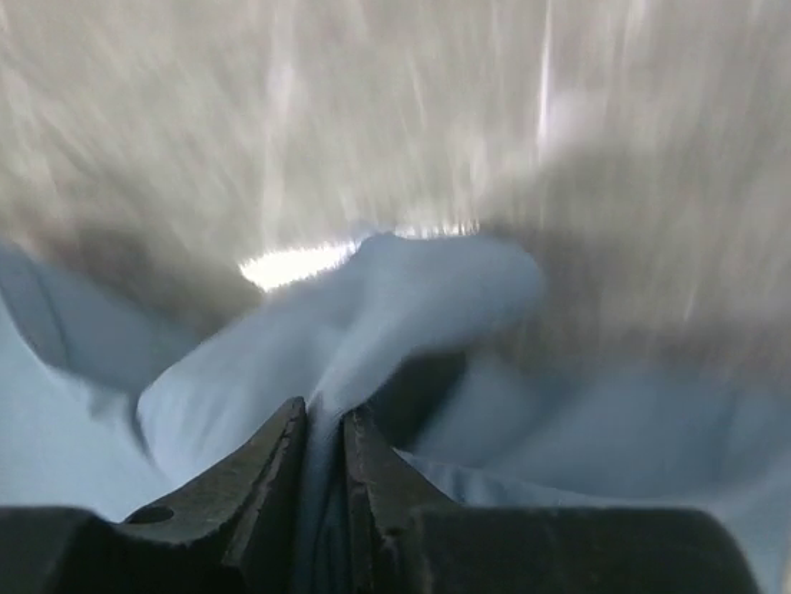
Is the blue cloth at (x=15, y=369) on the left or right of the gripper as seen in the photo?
Going by the photo, left.
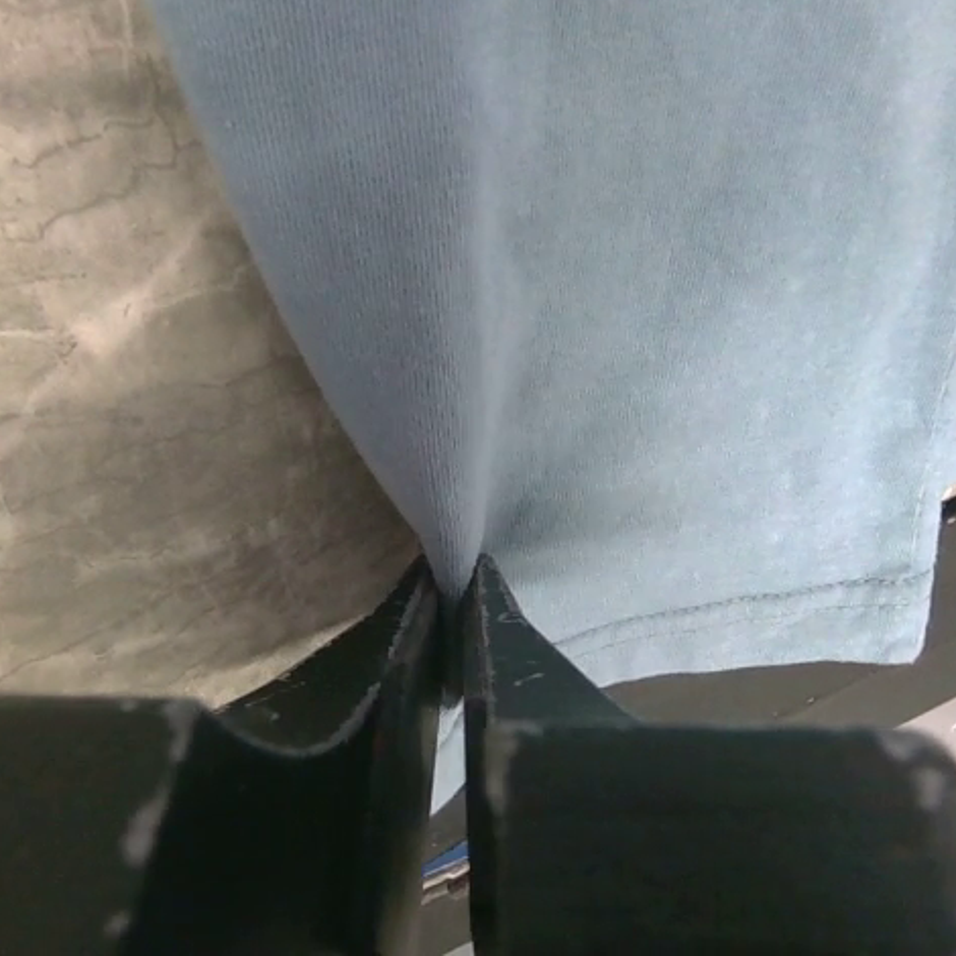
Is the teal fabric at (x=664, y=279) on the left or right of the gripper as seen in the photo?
Going by the photo, right.
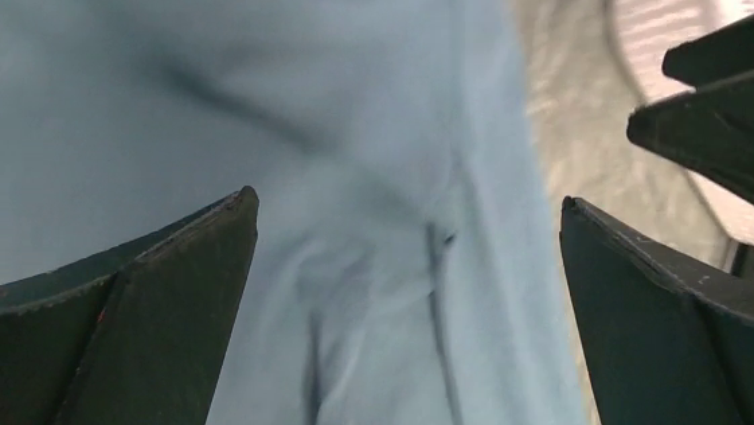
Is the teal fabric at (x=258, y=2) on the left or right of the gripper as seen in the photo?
Going by the photo, left.
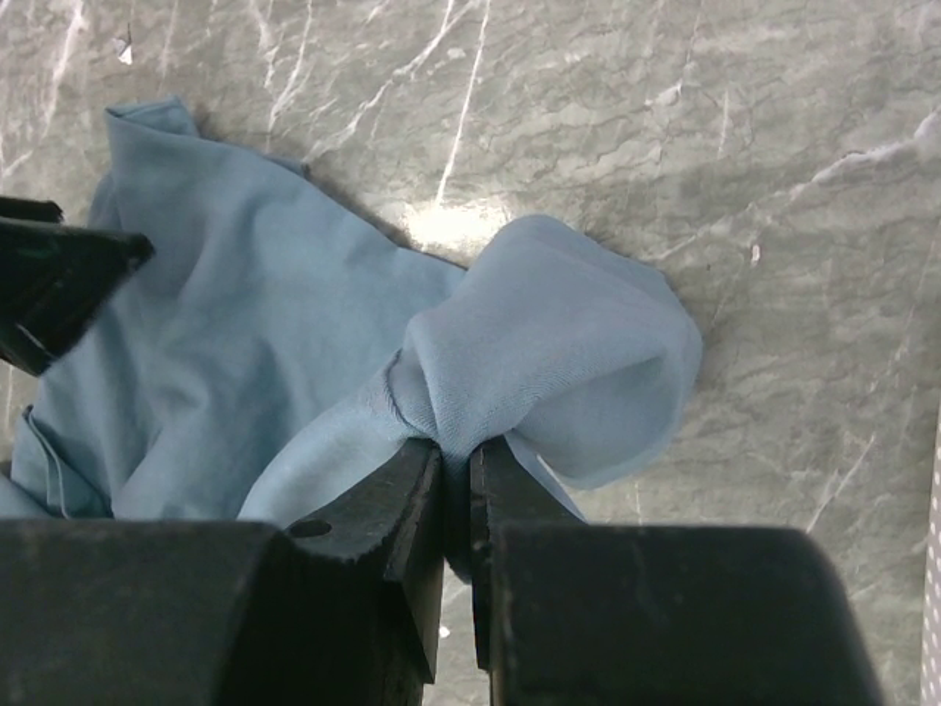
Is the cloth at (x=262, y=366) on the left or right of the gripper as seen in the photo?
Going by the photo, left.
